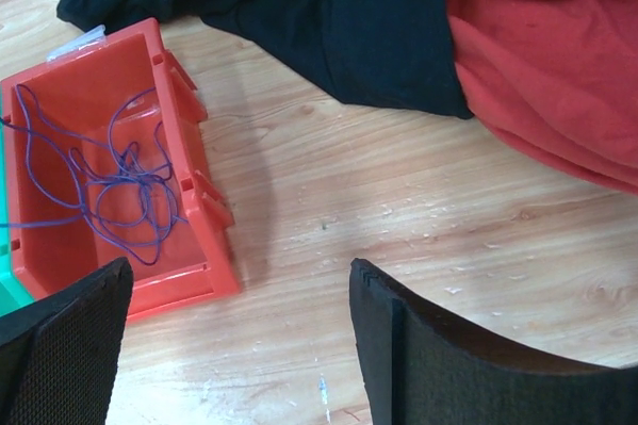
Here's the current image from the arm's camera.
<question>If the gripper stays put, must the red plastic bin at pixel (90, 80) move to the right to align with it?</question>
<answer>Yes.</answer>
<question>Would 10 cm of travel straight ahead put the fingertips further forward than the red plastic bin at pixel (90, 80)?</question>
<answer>No.</answer>
